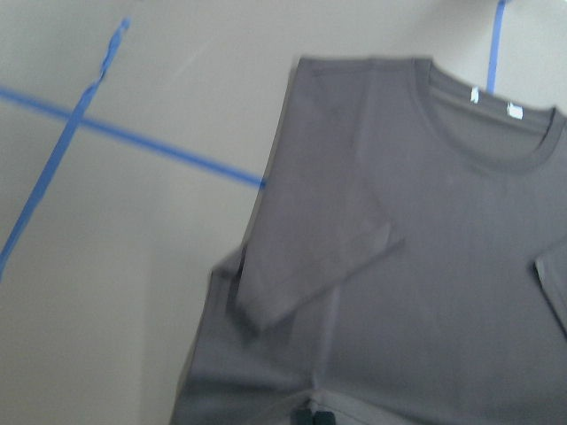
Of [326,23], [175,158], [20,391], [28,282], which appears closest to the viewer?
[20,391]

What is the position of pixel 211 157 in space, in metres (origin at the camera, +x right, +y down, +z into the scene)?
(-0.067, -0.054, 0.383)

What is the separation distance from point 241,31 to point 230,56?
34mm

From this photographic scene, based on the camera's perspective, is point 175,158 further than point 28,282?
Yes

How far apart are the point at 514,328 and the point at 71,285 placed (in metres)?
0.41

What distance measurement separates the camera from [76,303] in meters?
0.32

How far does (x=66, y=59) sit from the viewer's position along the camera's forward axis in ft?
1.24

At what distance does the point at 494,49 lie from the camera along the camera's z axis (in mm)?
507

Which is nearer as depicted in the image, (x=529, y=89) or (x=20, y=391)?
(x=20, y=391)

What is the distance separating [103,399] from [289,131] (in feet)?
0.92

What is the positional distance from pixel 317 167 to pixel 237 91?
109 mm

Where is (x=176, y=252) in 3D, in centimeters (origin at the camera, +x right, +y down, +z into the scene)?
(-9.1, 3.2, 35.2)

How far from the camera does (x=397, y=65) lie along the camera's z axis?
1.520ft

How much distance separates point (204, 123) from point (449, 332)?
30.4 centimetres

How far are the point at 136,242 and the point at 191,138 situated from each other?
108 millimetres

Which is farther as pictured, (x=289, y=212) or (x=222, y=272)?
(x=289, y=212)

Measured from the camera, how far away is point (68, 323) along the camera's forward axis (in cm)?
31.8

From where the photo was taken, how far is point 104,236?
342 millimetres

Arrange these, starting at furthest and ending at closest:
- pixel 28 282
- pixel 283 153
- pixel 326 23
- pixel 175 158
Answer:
pixel 326 23
pixel 283 153
pixel 175 158
pixel 28 282

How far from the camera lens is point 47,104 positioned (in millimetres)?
362

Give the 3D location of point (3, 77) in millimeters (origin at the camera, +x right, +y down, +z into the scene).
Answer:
(-246, -121, 359)

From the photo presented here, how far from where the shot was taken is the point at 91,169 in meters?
0.35

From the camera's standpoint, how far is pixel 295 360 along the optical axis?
0.35m
